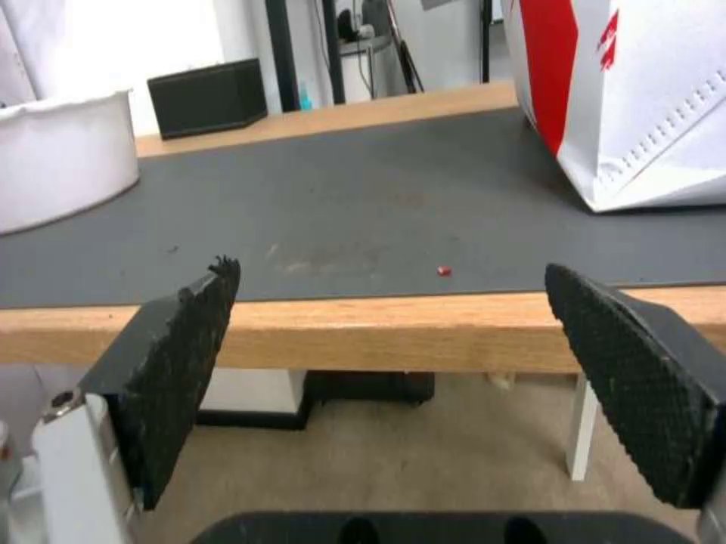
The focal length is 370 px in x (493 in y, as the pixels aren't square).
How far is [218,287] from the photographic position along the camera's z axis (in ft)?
0.359

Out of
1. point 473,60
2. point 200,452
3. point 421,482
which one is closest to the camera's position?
point 421,482

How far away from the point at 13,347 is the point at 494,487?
3.319 ft

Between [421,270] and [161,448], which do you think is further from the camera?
[421,270]

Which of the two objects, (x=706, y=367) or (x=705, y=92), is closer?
(x=706, y=367)

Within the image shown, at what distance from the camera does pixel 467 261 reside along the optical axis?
0.812ft

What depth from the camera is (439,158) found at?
406mm

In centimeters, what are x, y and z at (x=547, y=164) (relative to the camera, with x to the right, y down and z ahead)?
(17.2, -7.6, 34.9)

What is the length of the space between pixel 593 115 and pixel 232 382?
1.222 metres

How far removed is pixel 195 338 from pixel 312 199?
0.284 m

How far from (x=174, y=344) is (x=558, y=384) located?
1.347 meters

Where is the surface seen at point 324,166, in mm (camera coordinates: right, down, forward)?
(-51, -95, 451)

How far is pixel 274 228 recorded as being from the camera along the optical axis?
1.089ft

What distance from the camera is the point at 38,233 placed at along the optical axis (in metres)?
0.422

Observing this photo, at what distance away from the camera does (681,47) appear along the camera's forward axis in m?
0.214

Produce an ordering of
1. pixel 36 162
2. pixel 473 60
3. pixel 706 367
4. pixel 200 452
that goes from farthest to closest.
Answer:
pixel 473 60
pixel 200 452
pixel 36 162
pixel 706 367

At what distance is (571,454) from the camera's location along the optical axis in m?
0.968

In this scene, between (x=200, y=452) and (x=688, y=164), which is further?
(x=200, y=452)

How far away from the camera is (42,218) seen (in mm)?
414

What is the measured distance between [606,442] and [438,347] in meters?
1.083

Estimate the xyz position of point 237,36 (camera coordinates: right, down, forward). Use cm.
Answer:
(-32.2, -43.9, 91.8)

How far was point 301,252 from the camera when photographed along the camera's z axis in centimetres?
29.0

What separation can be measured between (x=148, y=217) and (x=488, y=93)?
0.549m
